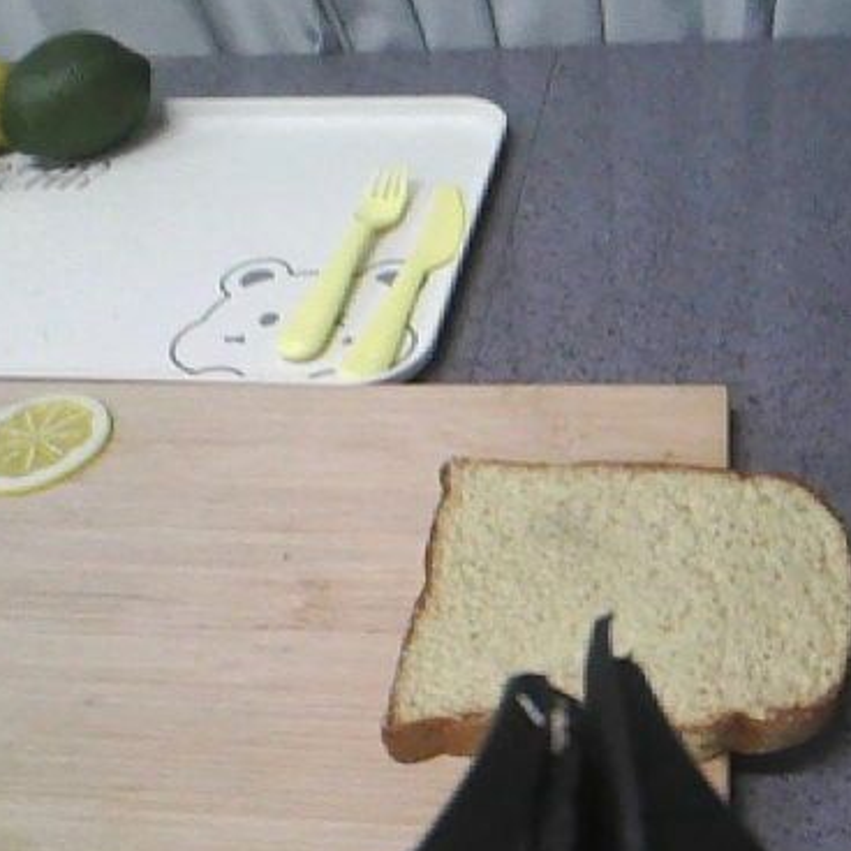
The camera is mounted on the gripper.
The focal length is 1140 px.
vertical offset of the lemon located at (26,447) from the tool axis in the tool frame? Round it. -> down: 0.09 metres
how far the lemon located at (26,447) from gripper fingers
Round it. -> 0.41 metres
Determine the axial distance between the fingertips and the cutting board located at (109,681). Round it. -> 0.23 metres
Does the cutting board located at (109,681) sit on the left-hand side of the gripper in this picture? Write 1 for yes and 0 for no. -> 1
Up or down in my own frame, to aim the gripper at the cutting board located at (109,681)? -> down
